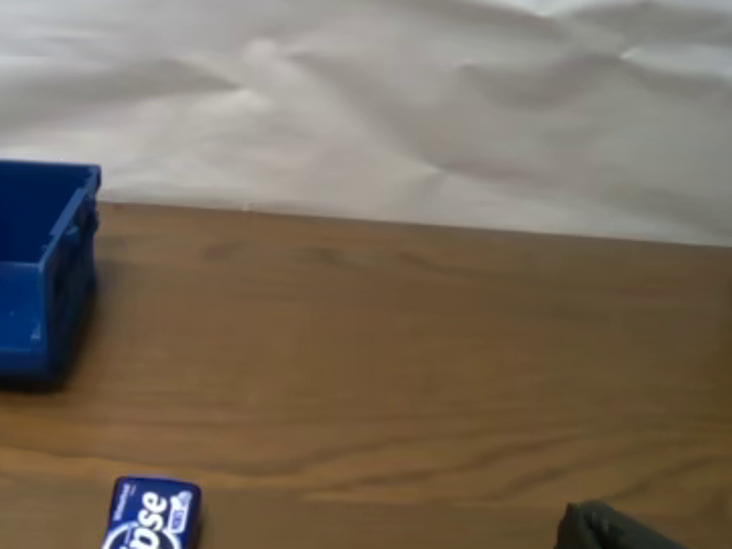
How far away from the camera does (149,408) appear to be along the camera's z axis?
1.145 ft

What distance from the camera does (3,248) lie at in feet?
1.466

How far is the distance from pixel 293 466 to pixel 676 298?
0.387 m

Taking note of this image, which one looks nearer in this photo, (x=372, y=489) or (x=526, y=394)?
(x=372, y=489)

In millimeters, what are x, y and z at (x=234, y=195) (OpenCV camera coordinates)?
(-123, -73, 605)

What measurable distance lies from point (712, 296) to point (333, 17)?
15.23 inches

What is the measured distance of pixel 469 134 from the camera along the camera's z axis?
1.997 feet

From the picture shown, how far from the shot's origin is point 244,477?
1.051ft

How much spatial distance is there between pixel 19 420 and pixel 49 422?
0.053 ft

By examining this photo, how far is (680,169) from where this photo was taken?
2.156 ft

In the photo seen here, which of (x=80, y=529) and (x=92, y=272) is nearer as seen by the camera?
(x=80, y=529)

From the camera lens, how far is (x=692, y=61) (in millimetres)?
606

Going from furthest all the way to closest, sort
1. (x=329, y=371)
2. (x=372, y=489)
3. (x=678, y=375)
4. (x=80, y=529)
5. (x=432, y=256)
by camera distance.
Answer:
(x=432, y=256) > (x=678, y=375) > (x=329, y=371) > (x=372, y=489) > (x=80, y=529)

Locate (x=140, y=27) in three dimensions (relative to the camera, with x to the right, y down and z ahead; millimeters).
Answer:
(-183, -202, 524)

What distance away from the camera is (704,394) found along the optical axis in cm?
46.4

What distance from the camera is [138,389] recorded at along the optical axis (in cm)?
36.1

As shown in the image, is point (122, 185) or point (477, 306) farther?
point (122, 185)

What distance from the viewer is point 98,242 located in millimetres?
500

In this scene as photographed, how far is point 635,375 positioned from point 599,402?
49 millimetres

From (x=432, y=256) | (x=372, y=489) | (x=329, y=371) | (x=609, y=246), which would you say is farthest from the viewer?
(x=609, y=246)

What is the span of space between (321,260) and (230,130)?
14.6 centimetres

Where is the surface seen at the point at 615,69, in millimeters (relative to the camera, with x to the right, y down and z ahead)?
(203, -170, 600)

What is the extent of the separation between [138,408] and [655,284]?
447 millimetres
